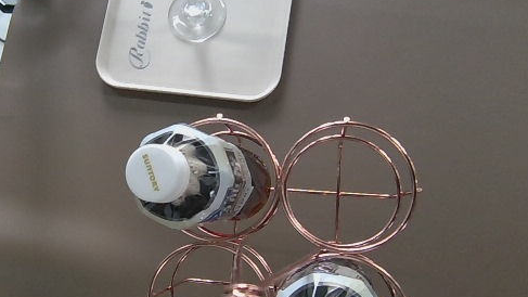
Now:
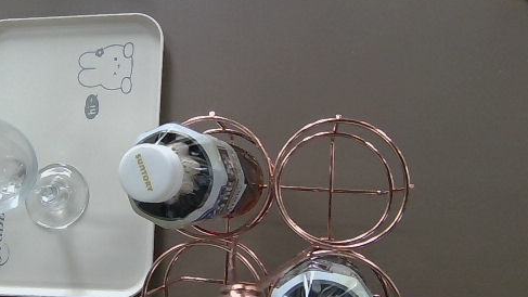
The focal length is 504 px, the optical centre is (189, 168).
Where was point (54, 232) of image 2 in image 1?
[192, 44]
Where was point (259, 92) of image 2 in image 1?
out of view
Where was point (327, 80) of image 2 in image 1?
out of view
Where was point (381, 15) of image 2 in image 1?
out of view
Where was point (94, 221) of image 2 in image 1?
[229, 38]
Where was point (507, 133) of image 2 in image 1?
out of view
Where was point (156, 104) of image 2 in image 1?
out of view
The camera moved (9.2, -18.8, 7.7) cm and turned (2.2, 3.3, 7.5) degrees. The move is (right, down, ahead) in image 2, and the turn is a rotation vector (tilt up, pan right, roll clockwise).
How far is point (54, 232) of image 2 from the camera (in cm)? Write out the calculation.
Match in image 1: (192, 44)
Lens distortion: small
Corrected for the turn = (192, 44) rotated by (-2.2, -3.3, -7.5) degrees = (148, 67)
Shift in y = 67 - 232 = -165 px
Pixels from centre = 67 - 168 = -101 px
Depth = (focal length · move down - pixels from centre · move ahead) / shift = (504 · (-18.8) - (-101) · 7.7) / (-165) = (-9475.2 - (-777.7)) / (-165) = -8697.5 / (-165) = 52.7 cm
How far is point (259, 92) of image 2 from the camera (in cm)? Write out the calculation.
Match in image 1: out of view, so can't triangulate
Depth by eye ≈ 53.1 cm
